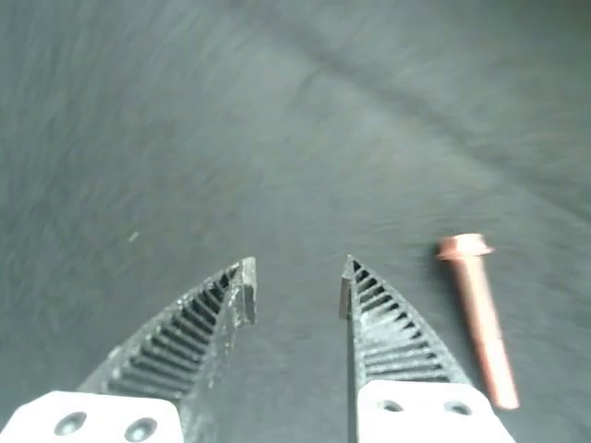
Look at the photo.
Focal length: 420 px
Which is nearer in depth, point (37, 311) or point (251, 140)?
A) point (37, 311)
B) point (251, 140)
A
Which is closer to the camera if you compare point (443, 225) and point (301, 412)?
A) point (301, 412)
B) point (443, 225)
A
Camera distance of the loose copper bolt near (476, 318)?
A) 185 mm
B) 805 mm
C) 1680 mm
D) 386 mm
A
